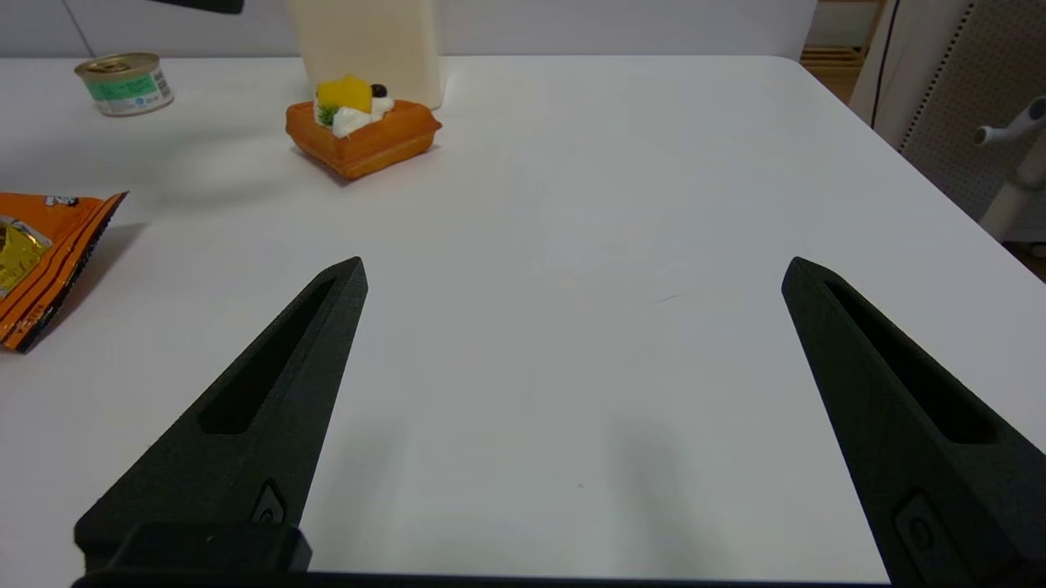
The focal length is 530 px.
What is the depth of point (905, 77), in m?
1.001
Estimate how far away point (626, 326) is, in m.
0.276
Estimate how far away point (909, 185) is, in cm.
38.0
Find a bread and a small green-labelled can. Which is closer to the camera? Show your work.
Bread: at (364, 135), depth ≈ 37.0 cm
Small green-labelled can: at (125, 82), depth ≈ 45.3 cm
Compare the depths: 37.0 < 45.3
Closer to the camera: bread
